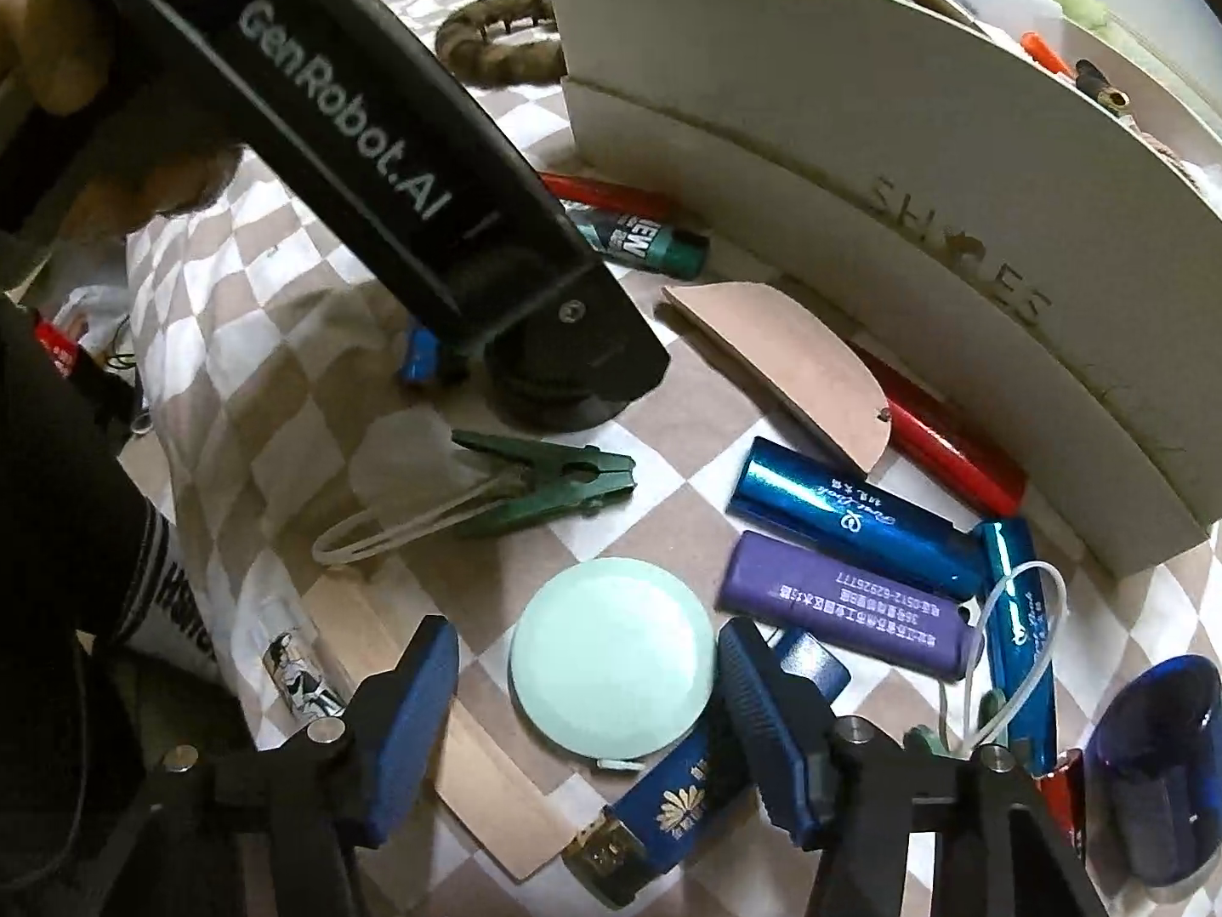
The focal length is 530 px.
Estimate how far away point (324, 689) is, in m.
0.128
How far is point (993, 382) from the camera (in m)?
0.127
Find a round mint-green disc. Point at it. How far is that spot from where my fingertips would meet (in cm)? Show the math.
Where the fingertips would meet: pixel (593, 637), depth: about 12.9 cm
Round mint-green disc: pixel (612, 656), depth: about 11.4 cm
Ahead = object depth - fingertip depth = 11.4 - 12.9 = -1.5 cm
Right of the fingertips: about 0.4 cm
Down from the fingertips: about 0.0 cm
Straight-line distance = sqrt(ahead^2 + right^2 + down^2) = sqrt((-1.5)^2 + 0.4^2 + 0.0^2) = 1.6 cm
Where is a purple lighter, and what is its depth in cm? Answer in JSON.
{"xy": [847, 600], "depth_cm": 12.0}
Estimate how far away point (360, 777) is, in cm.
6.4
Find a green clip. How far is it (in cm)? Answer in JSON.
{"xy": [542, 486], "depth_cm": 13.8}
